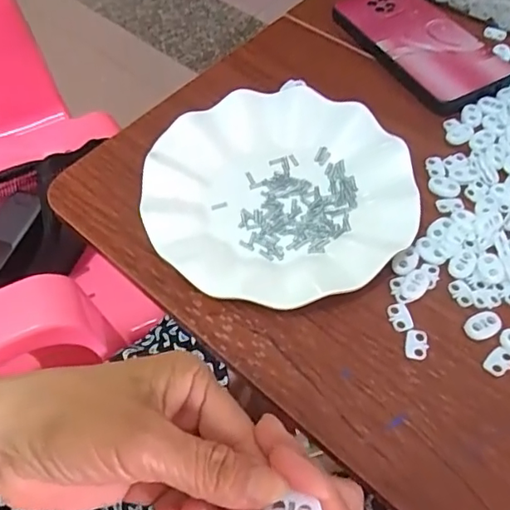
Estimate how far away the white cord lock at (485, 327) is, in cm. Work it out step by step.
Edge pixels: (466, 335), (499, 317)
Physical size ≈ 2.3 cm
Size in the image = sqrt((499 - 466)^2 + (335 - 317)^2) = 38 px
Focal length ≈ 540 px
Depth = focal length * physical size / size in the image = 540 * 2.3 / 38 = 32.7 cm
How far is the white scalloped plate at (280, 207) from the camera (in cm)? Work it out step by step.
Edge pixels: (140, 199), (420, 199)
Physical size ≈ 20.1 cm
Size in the image = 420 - 140 = 280 px
Depth = focal length * physical size / size in the image = 540 * 20.1 / 280 = 38.8 cm
